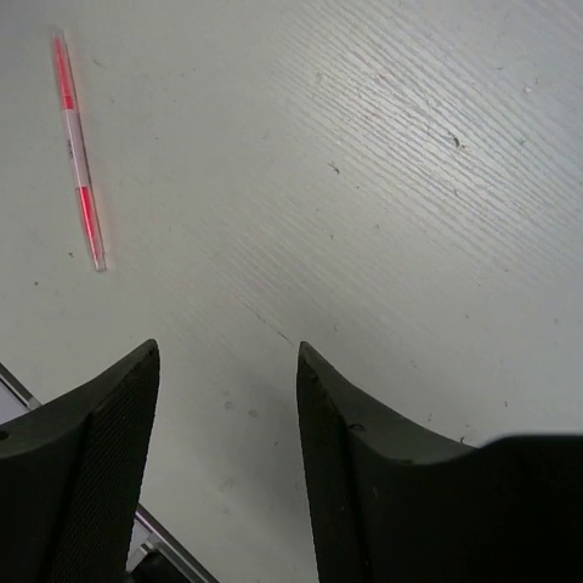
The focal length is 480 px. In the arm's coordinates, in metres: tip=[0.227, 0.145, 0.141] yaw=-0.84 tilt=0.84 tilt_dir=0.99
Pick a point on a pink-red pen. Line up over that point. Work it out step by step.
Pink-red pen: pixel (78, 154)
Where the gripper would land: (299, 309)
Gap right in the image ≈ -0.140 m
Gap up in the image ≈ 0.093 m
Image right, in the arm's axes = (cos(yaw), sin(yaw)) = (cos(-0.84), sin(-0.84)) = (0.667, -0.745)
Image up, in the arm's axes = (-sin(yaw), cos(yaw)) = (0.745, 0.667)
Move = gap right × image right + gap up × image up = -0.140 × (0.667, -0.745) + 0.093 × (0.745, 0.667) = (-0.024, 0.166) m
Goal = tip + move = (0.227, 0.145) + (-0.024, 0.166) = (0.203, 0.311) m
Length of the move = √((-0.024)² + 0.166²) = 0.168 m
Lined up before the move (within 0.02 m)? 0.168 ≥ 0.02, so no
